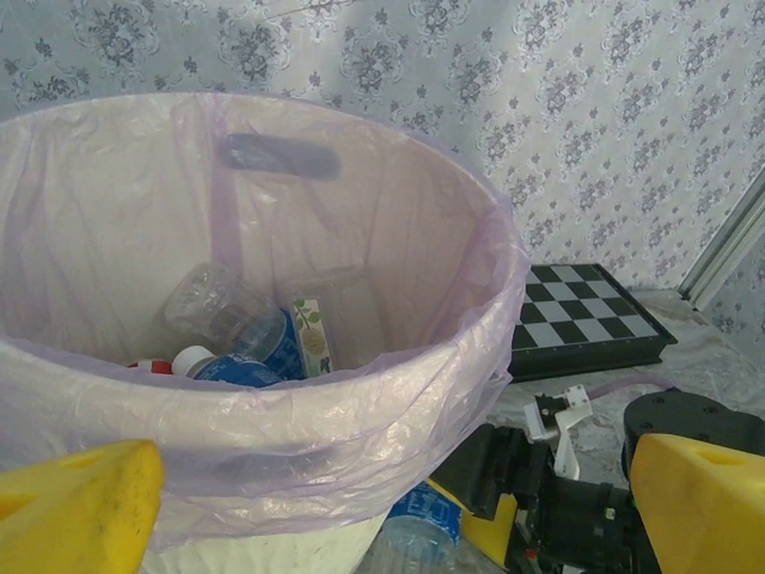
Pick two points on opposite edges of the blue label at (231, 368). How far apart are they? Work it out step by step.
Actual size ~ 4.6 cm
Endpoints: (206, 365), (277, 375)
Size in pixels = sqrt((277 - 206)**2 + (375 - 365)**2) = 72 px
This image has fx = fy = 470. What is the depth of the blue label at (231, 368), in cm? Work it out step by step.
Depth = focal length * actual size / size in pixels = 470 * 4.6 / 72 = 30.0 cm
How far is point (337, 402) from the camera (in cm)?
14.3
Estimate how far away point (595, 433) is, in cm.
53.5
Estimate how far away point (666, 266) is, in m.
0.819
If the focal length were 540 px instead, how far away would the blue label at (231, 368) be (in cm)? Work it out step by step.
Depth = focal length * actual size / size in pixels = 540 * 4.6 / 72 = 34.5 cm
